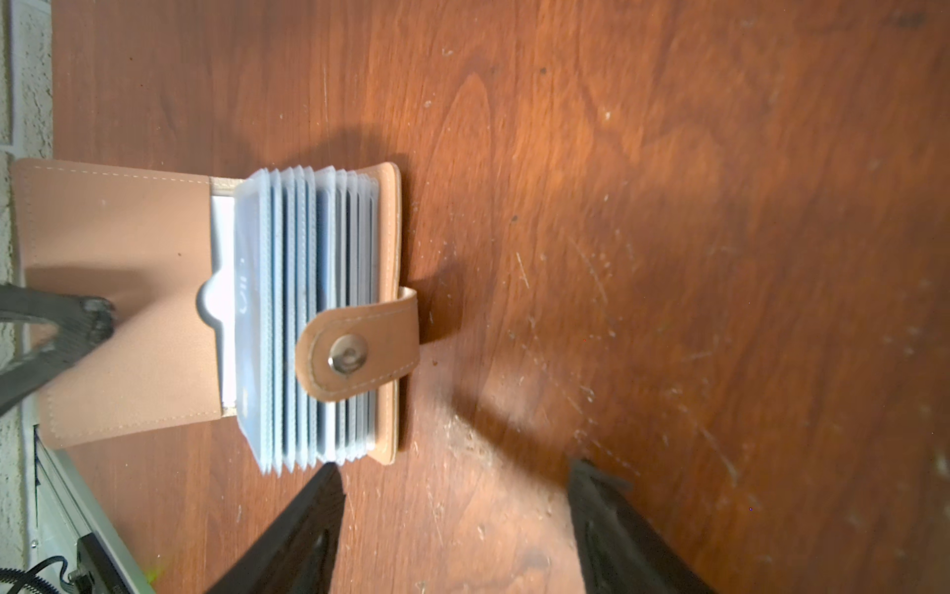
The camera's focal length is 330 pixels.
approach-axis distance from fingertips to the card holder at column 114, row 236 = 2.0 in
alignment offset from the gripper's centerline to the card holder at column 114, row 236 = 4.9 in left; 2.0 in up
